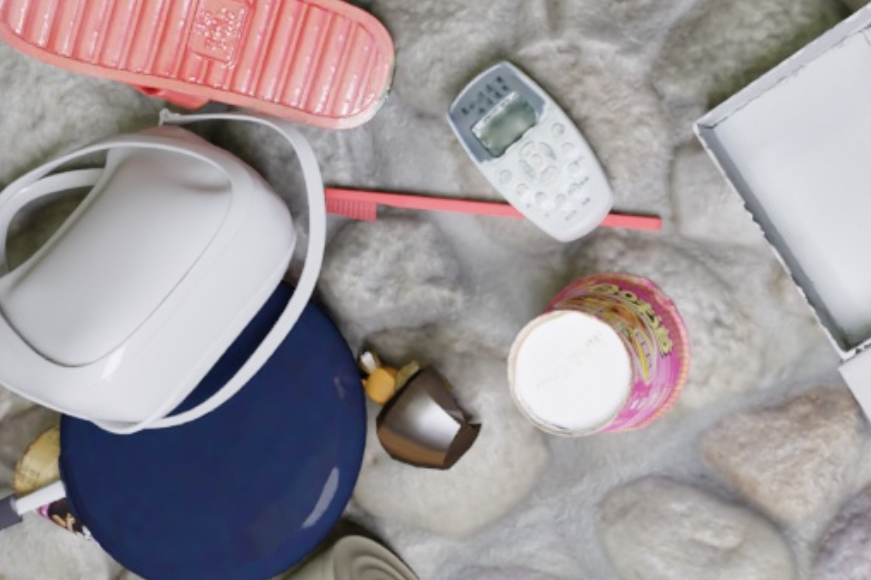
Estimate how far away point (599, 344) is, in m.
0.849
